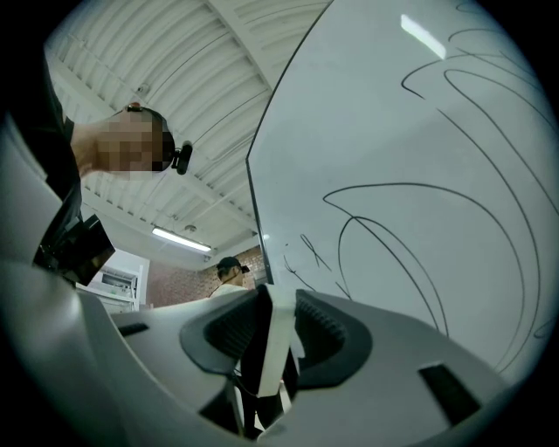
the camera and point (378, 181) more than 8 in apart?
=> No
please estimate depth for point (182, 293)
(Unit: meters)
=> Around 3.442 m
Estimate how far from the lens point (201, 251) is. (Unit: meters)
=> Around 3.351 m
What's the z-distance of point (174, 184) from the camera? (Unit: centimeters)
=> Around 165.9 cm
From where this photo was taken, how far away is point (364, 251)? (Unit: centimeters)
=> Around 10.4 cm
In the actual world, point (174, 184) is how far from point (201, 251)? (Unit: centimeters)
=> Around 227.8 cm
